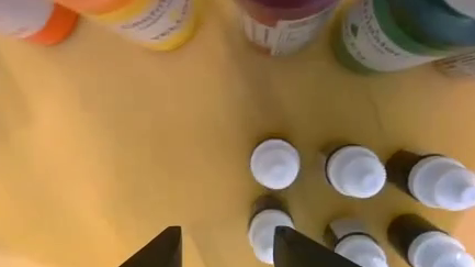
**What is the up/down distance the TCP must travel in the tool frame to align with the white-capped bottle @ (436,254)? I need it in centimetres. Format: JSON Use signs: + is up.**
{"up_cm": -0.9}

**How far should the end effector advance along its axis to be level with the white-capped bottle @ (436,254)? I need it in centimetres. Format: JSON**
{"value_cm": 1.1}

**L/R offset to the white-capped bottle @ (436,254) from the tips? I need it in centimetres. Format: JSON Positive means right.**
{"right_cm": 7.1}

